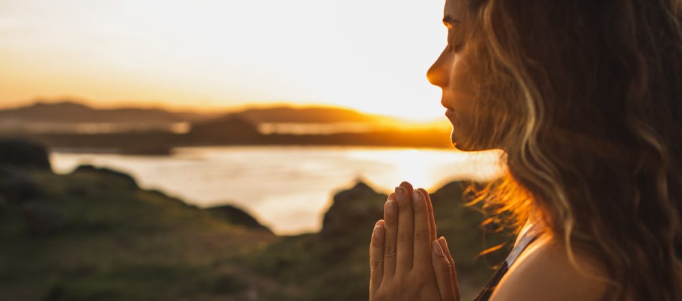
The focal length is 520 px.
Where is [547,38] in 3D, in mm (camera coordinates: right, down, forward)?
(561, -304, 1423)

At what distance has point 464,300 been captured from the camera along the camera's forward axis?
7.93 m

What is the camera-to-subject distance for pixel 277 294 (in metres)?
10.0

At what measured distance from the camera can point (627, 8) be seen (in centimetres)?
139

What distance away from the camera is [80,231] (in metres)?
15.2

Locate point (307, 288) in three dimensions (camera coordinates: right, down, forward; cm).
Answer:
(-64, 267, 1008)

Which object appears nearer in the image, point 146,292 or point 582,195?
point 582,195

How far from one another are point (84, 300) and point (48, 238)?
16.9ft

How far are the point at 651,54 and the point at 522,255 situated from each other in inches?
25.8

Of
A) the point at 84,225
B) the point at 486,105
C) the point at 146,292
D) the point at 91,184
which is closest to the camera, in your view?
the point at 486,105

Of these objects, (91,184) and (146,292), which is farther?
(91,184)

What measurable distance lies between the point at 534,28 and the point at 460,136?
1.42 feet

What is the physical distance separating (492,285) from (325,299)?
8259mm

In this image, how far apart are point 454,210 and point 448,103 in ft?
33.0

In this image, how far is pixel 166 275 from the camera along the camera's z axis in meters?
11.2

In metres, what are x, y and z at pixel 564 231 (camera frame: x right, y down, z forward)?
(0.58, 0.21, 1.36)

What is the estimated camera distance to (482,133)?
5.51ft

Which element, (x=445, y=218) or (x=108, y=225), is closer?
(x=445, y=218)

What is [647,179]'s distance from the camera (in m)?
1.40

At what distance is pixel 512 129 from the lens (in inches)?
59.2

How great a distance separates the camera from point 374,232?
1.91 metres

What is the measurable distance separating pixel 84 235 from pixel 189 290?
6430 millimetres

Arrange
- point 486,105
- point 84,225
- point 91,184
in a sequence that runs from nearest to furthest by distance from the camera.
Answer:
point 486,105, point 84,225, point 91,184
